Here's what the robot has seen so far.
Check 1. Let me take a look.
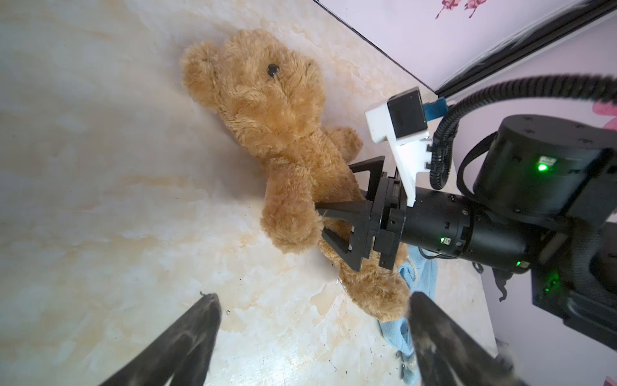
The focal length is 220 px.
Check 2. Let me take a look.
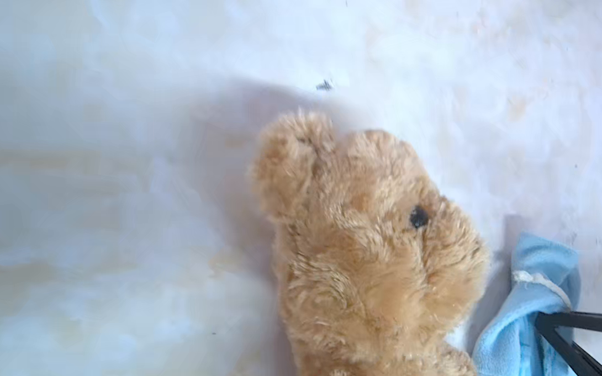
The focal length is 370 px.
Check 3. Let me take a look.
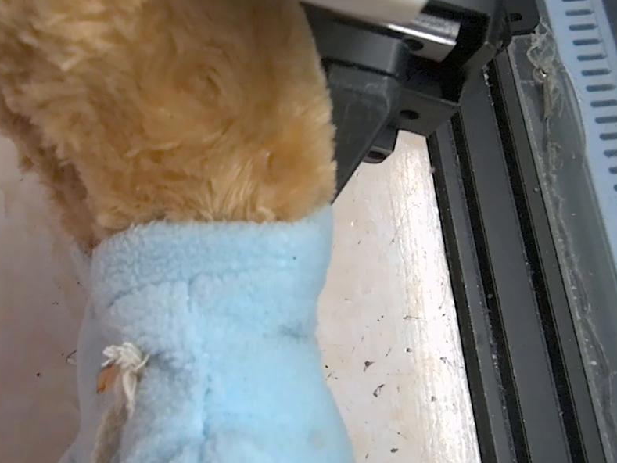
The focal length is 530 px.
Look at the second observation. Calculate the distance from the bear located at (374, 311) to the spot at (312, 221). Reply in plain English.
Measured point to point, the bear located at (374, 311) and the spot at (312, 221) are 1.9 in apart.
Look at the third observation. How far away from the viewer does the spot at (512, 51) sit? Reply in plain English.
The distance from the camera to the spot at (512, 51) is 15.1 in.
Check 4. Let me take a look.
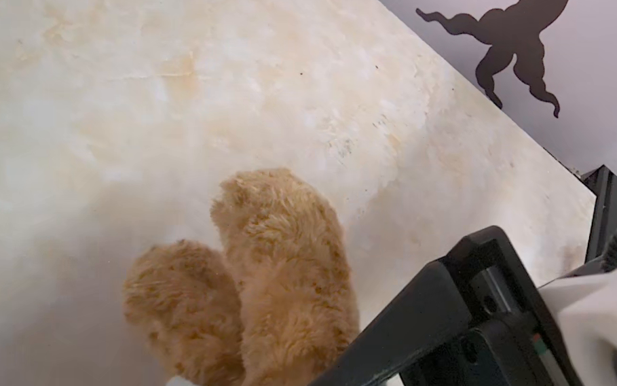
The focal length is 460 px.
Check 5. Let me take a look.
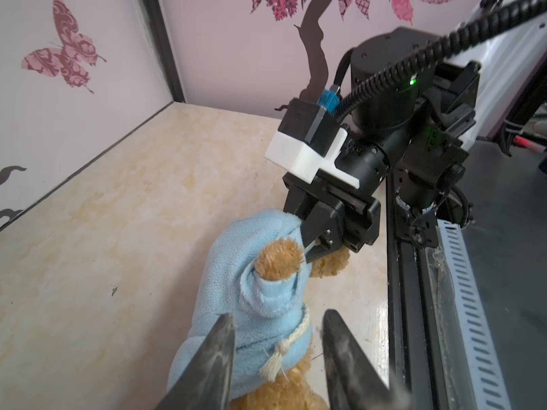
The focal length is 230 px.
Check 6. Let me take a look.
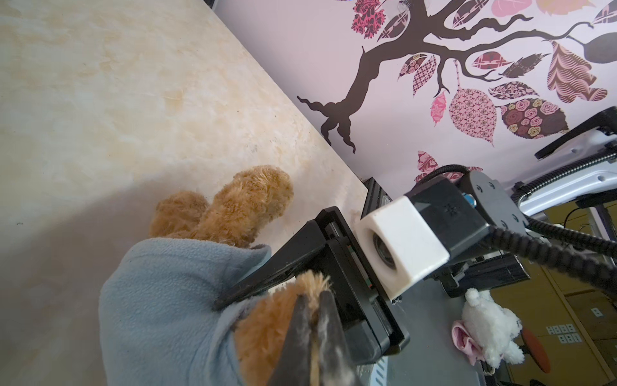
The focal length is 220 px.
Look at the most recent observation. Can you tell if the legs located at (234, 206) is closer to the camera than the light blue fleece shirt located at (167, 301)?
nope
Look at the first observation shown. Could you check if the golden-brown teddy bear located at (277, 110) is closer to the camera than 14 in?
yep
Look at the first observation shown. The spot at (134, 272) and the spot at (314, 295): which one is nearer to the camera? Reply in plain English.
Of the spot at (314, 295) and the spot at (134, 272), the one nearer the lens is the spot at (134, 272).
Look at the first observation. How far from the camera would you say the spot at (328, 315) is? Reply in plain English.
The spot at (328, 315) has a depth from the camera of 10.7 in.
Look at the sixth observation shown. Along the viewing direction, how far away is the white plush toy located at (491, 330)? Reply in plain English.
The distance between the lens and the white plush toy located at (491, 330) is 20.2 in.
